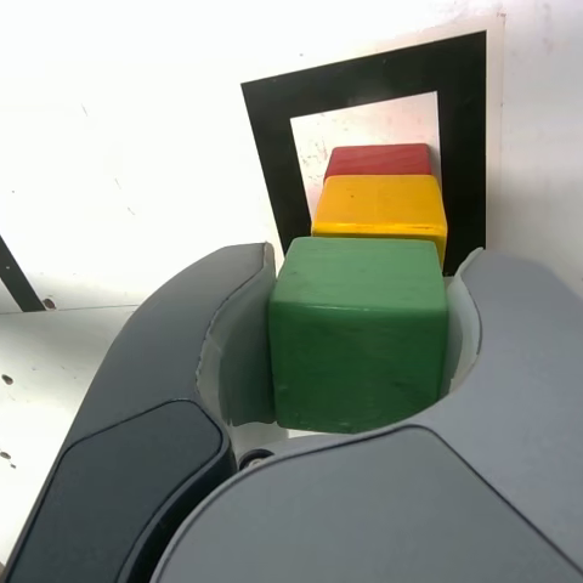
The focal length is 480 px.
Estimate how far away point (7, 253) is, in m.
0.289
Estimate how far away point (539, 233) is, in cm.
21.3
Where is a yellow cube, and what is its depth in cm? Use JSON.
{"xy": [401, 207], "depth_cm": 14.7}
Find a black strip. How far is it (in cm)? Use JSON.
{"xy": [9, 276], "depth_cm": 30.0}
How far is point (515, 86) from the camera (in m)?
0.182
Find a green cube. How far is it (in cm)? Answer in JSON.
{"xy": [377, 373], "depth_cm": 10.6}
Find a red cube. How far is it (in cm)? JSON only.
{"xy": [392, 158], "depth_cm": 19.3}
